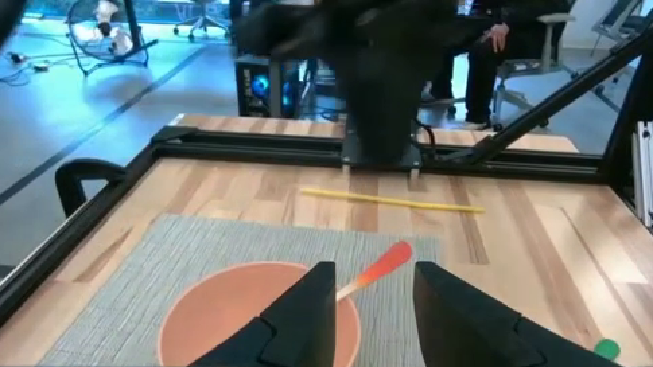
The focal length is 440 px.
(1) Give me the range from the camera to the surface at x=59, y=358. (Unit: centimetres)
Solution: 38 cm.
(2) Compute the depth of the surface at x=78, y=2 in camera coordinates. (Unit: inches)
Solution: 157 in.
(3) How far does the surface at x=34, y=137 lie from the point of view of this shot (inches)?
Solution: 107 in.
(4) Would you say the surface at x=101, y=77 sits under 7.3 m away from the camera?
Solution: Yes.
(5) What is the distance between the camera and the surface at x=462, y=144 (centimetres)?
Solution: 76 cm.
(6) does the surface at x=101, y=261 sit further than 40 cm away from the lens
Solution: Yes.
